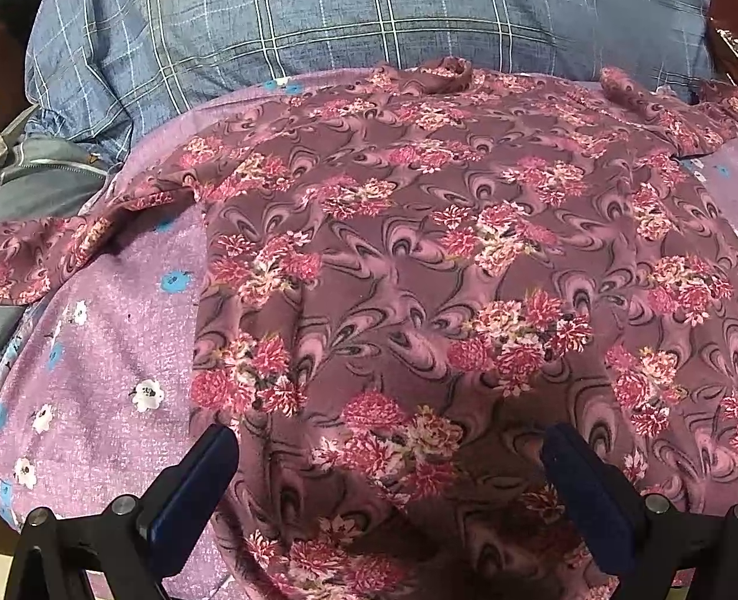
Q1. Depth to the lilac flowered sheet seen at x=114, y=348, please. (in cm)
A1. 20.8

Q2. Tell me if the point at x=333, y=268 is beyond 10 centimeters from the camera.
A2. Yep

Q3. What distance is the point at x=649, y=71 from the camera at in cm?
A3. 35.3

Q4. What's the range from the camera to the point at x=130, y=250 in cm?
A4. 26.3

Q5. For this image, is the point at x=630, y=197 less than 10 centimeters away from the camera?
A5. Nope

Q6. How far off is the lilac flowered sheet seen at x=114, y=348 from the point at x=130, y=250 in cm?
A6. 9.7

